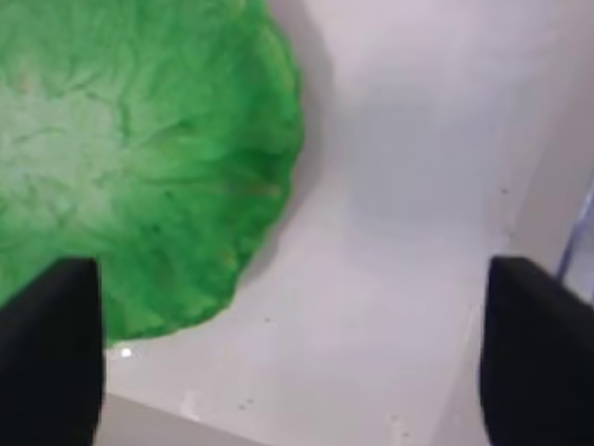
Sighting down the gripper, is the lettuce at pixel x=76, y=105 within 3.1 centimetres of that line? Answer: nope
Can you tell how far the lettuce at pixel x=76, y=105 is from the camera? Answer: ~22 centimetres
